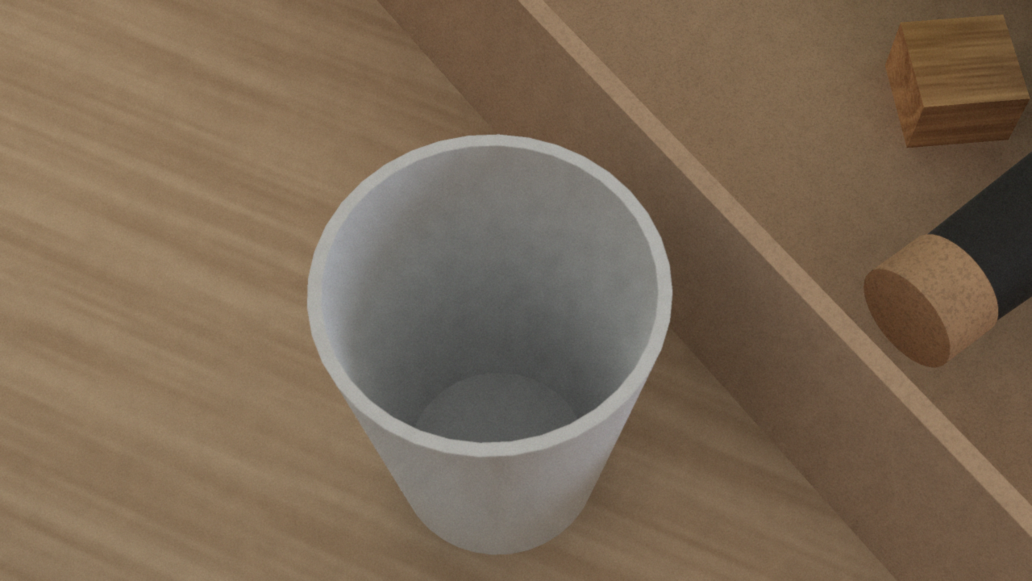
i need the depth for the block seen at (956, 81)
about 42.0cm
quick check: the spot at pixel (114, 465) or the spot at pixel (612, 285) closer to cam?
the spot at pixel (612, 285)
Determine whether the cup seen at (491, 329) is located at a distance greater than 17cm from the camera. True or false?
true
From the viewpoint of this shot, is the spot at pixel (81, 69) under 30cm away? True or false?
false
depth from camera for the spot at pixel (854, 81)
about 44.7cm
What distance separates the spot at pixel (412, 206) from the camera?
about 32.9cm
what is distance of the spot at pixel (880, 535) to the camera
about 36.7cm
